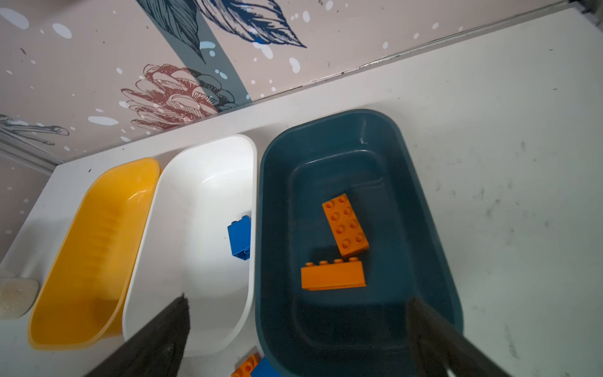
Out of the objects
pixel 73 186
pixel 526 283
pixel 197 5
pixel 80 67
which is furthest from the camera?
pixel 73 186

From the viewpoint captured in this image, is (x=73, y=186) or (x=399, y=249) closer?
(x=399, y=249)

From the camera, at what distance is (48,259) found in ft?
1.400

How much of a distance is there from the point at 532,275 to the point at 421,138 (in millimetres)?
170

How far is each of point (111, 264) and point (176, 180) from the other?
18.4 centimetres

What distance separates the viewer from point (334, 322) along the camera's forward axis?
0.232 metres

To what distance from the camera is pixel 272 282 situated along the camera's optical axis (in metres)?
0.228

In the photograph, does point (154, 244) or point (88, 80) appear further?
point (88, 80)

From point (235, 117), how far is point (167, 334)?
40.7 cm

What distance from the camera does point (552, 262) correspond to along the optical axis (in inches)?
7.97

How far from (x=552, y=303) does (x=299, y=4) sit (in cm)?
44.5

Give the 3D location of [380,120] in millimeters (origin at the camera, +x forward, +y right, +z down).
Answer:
(248, 89, -73)

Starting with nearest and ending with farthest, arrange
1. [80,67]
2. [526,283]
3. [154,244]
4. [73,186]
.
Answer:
[526,283] → [154,244] → [80,67] → [73,186]

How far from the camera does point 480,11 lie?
1.120 ft

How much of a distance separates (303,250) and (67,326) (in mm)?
352

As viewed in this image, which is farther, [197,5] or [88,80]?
[88,80]

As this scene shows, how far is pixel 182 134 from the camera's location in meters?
0.463

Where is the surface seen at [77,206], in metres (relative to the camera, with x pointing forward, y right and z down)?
(0.474, -0.498, 0.036)

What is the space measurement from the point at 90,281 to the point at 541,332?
56.2cm

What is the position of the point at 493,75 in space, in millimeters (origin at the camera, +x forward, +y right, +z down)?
(296, 261, -143)

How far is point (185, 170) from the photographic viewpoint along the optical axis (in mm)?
343

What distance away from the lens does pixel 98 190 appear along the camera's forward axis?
374mm

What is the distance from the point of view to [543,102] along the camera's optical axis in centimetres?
26.1
